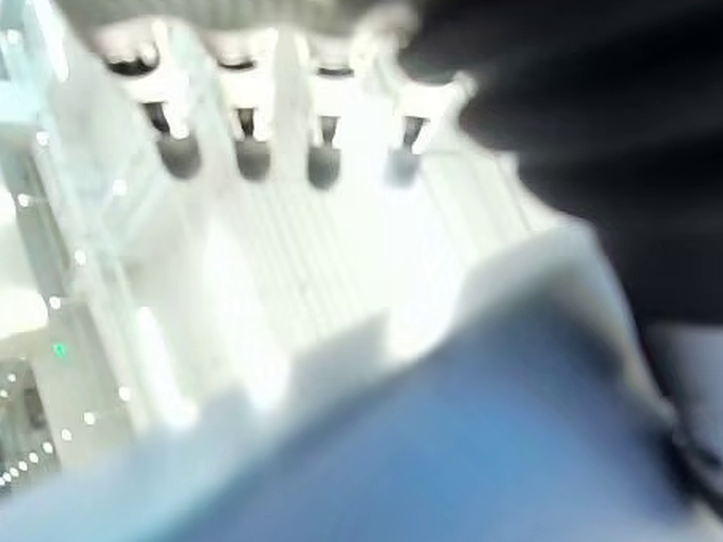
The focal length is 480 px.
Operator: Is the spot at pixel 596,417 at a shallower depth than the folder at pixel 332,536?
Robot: Nope
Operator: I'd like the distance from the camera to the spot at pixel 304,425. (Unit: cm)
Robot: 11.3 cm
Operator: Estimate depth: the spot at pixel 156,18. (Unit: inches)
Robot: 3.1 in
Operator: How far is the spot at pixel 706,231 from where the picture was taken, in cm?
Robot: 8.4 cm
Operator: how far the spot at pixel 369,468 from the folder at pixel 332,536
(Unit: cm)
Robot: 1.7 cm
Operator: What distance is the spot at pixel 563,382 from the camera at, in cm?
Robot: 14.5 cm
